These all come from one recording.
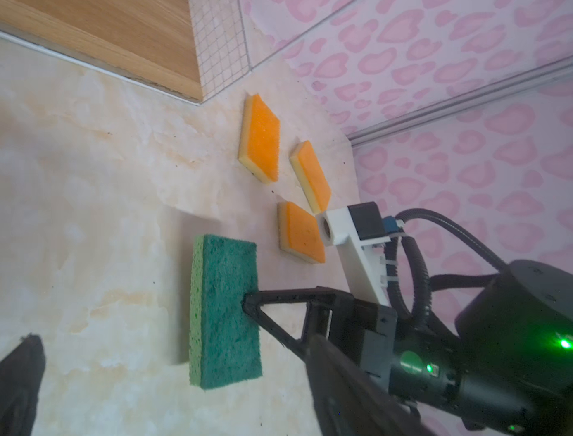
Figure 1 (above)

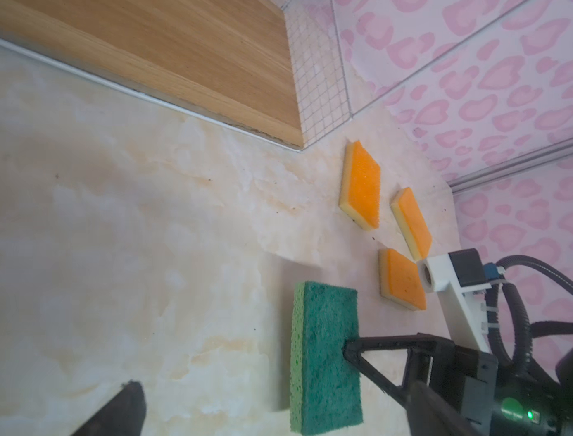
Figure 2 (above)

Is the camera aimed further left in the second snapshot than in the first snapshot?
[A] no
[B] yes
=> [B]
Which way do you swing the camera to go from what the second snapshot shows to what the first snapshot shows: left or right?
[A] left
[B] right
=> [B]
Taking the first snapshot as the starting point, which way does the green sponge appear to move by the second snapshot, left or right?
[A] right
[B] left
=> [A]
